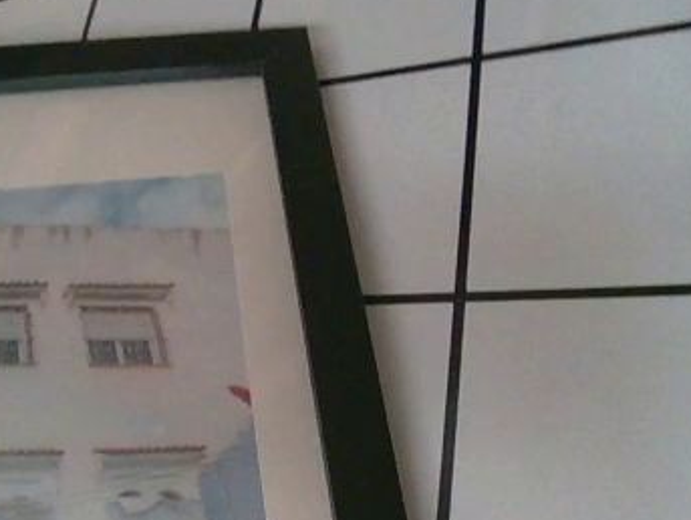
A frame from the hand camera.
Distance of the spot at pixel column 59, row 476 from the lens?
231 millimetres
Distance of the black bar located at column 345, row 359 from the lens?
269 millimetres
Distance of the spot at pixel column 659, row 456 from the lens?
231 millimetres
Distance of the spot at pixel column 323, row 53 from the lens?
347 millimetres
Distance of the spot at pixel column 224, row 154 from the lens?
326 millimetres
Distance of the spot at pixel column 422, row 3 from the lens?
342 millimetres
